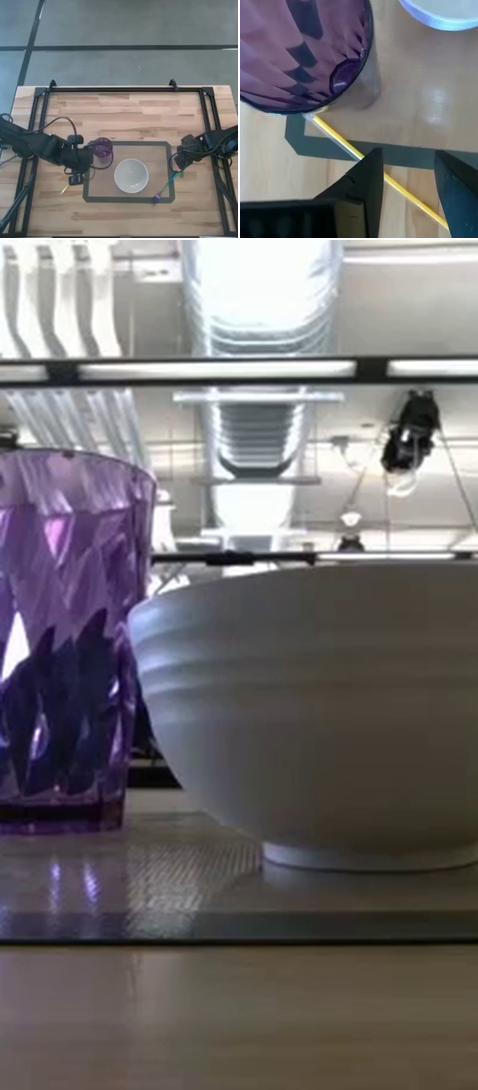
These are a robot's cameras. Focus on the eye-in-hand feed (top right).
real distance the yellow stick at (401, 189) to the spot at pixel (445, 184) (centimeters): 24.3
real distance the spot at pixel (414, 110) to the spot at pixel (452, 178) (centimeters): 24.1
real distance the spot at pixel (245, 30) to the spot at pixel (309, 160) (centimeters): 22.4
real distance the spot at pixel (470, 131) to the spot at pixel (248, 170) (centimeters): 34.9
